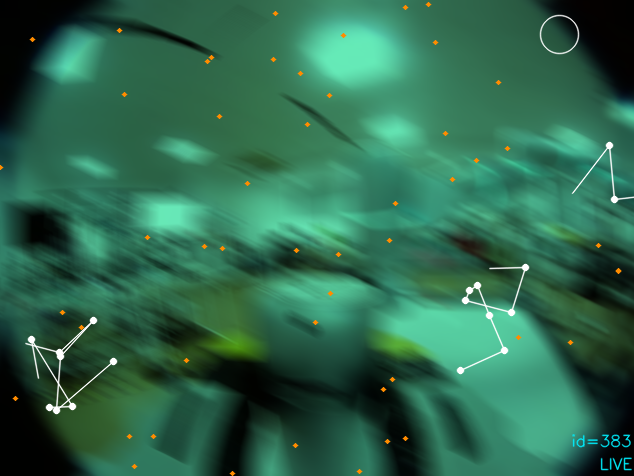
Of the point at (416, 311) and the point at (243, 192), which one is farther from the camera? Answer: point at (243, 192)
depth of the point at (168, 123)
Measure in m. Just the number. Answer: 1.87
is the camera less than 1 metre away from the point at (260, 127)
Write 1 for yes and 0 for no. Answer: 0
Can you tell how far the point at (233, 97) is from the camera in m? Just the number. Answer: 1.80
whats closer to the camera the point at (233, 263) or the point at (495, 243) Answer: point at (495, 243)
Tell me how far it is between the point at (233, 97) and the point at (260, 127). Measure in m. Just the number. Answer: 0.84
